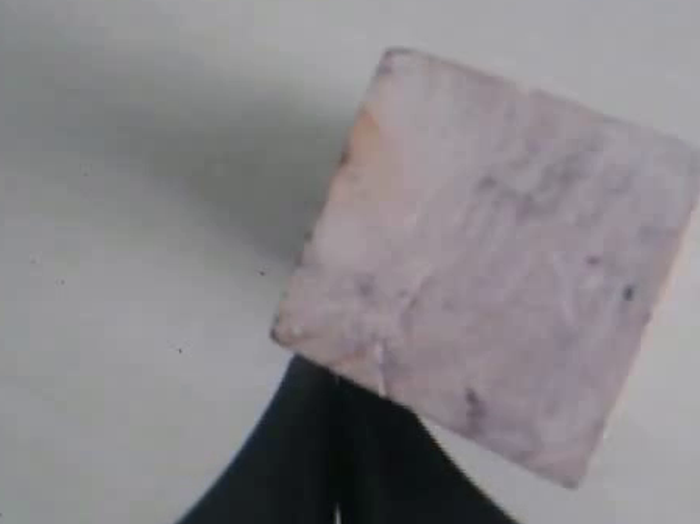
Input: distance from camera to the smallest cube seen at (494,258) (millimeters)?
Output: 86 mm
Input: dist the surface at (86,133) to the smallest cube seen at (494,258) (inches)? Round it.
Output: 13 in
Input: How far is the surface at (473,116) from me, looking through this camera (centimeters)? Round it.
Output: 9 cm
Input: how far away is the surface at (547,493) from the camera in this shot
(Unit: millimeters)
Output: 302 mm
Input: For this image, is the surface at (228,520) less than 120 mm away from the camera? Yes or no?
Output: yes
